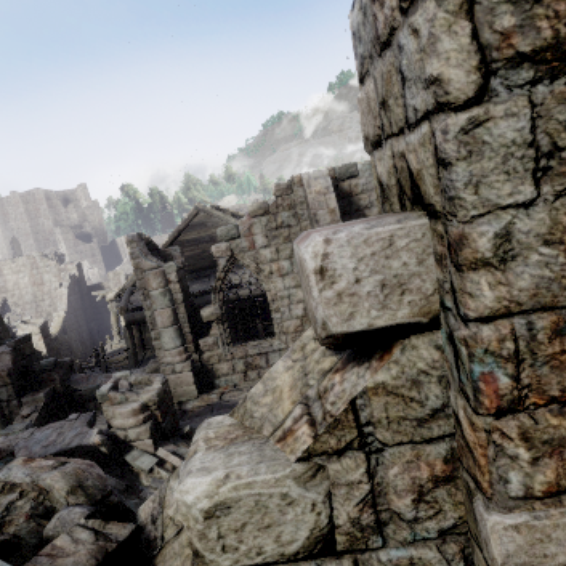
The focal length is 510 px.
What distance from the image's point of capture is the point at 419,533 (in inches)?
84.5

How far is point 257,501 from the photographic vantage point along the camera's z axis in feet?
6.81

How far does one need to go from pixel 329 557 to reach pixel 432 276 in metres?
1.29

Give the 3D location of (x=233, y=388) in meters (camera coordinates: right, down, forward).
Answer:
(-1.64, 3.49, 16.27)

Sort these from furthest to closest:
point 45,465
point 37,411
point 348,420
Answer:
point 37,411
point 45,465
point 348,420

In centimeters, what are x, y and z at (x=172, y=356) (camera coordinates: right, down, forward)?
(-355, 241, 1596)

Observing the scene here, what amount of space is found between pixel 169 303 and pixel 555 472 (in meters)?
14.8

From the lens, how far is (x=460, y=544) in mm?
2159

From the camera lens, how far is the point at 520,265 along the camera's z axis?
5.44 ft

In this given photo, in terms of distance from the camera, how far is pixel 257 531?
2.10 meters

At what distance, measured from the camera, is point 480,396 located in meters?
1.74

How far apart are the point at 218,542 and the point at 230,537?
55 millimetres

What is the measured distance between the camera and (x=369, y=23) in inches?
91.8

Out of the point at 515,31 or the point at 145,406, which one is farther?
the point at 145,406

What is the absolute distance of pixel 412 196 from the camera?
211cm

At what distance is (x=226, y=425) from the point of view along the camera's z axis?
265 centimetres

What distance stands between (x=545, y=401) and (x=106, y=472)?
10.6 m

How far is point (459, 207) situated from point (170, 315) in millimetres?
14853

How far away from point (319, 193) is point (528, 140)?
496 inches

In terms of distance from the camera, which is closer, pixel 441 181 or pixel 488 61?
pixel 488 61

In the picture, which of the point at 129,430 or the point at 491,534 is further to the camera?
the point at 129,430

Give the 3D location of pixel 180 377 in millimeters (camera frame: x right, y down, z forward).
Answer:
(-3292, 3065, 15881)

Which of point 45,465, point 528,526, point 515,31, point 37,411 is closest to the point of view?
point 515,31
